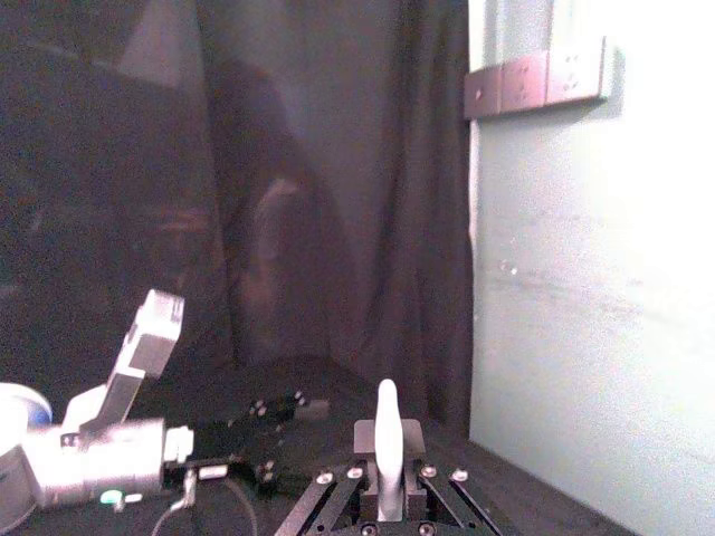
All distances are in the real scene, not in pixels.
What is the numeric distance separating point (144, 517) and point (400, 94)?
2.585 ft

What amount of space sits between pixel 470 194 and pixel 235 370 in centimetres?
59.1

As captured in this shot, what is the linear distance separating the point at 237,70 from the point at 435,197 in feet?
1.434

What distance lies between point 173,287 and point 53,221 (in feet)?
0.679

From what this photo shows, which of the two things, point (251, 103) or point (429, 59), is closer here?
point (251, 103)

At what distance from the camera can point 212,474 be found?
369 millimetres

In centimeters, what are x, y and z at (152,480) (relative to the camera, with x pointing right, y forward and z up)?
(-16.3, 34.8, -17.0)

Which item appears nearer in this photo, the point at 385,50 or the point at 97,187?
the point at 97,187

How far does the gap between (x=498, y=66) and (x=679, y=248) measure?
432 mm

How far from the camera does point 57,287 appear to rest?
691 millimetres

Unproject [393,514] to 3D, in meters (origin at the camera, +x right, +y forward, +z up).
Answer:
(0.012, 0.139, -0.078)

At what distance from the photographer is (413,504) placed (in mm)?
129

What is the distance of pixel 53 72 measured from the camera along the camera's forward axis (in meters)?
0.634

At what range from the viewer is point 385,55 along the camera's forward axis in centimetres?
83.6

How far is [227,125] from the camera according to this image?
2.468ft

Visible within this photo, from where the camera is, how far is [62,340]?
71.1 centimetres

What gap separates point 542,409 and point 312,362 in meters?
0.460

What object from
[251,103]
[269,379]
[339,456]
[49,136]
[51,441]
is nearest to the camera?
[51,441]

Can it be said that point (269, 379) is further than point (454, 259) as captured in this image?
No

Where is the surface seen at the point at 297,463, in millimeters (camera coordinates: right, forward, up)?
(-75, 554, -247)

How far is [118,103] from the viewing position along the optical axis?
0.675 metres

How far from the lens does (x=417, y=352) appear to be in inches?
37.67

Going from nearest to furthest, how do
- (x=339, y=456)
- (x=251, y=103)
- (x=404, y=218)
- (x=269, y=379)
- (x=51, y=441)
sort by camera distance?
(x=51, y=441) → (x=339, y=456) → (x=251, y=103) → (x=269, y=379) → (x=404, y=218)
